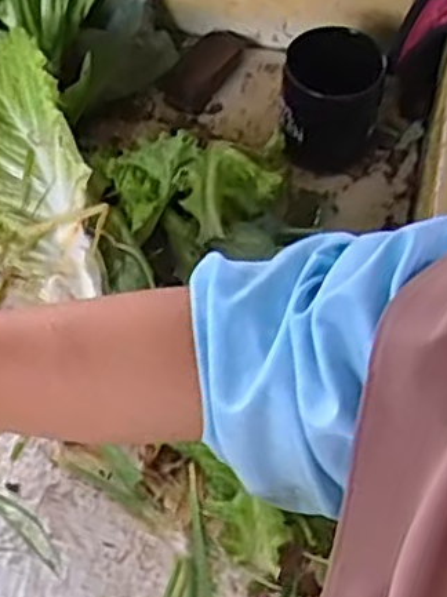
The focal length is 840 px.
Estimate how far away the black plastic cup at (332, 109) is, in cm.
74.1
